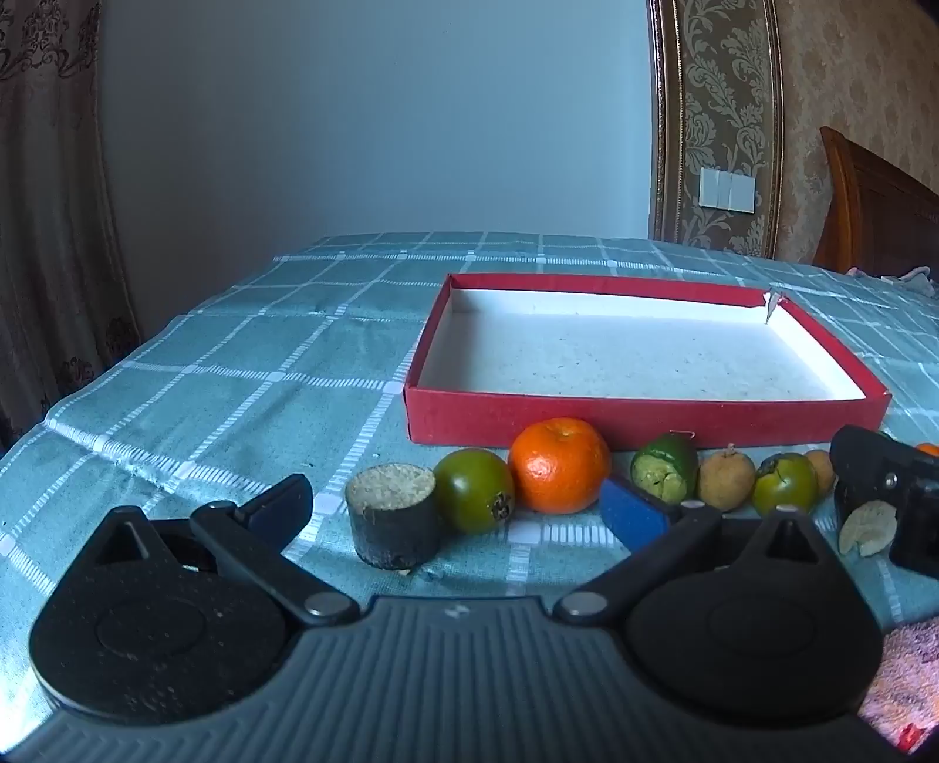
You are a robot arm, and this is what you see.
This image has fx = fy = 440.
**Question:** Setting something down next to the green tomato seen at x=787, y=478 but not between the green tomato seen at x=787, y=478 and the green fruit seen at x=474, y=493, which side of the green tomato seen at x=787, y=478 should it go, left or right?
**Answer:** right

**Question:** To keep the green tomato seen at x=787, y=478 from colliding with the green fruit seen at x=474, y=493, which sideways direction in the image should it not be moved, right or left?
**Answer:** left

